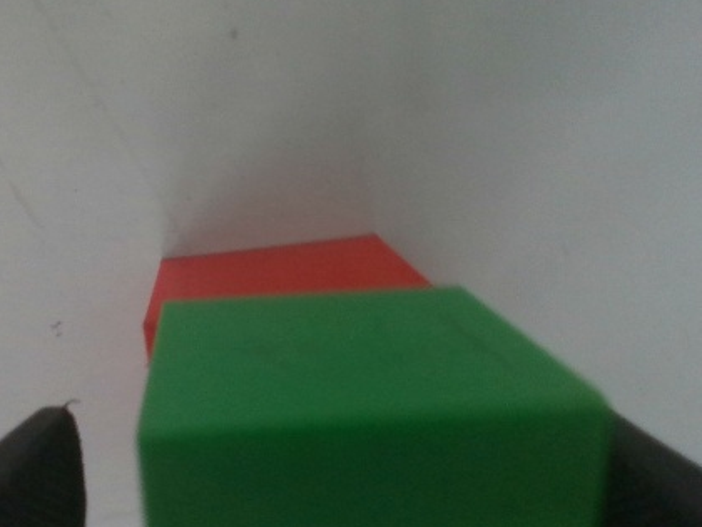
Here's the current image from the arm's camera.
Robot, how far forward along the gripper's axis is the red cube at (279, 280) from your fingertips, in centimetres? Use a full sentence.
Only counting the approach direction, the red cube at (279, 280) is forward of the fingertip plane by 5.1 centimetres.
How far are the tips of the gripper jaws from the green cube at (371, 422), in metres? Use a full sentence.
Measured at the fingertips, my distance to the green cube at (371, 422) is 0.038 metres.
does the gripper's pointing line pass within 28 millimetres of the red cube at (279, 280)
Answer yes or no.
Yes
